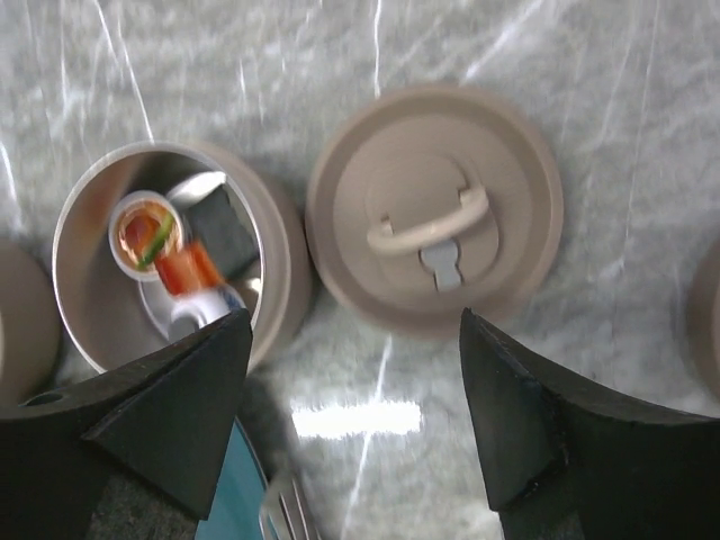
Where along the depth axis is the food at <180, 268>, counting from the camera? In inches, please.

8.1

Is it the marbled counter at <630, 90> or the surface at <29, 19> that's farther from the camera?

surface at <29, 19>

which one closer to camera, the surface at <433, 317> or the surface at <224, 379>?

surface at <224, 379>

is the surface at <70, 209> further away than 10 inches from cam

No

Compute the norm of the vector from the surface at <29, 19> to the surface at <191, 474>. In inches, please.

12.3

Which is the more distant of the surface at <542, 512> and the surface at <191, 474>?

surface at <191, 474>

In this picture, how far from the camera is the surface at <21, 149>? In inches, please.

10.9

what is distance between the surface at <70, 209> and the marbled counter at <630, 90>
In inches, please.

10.1

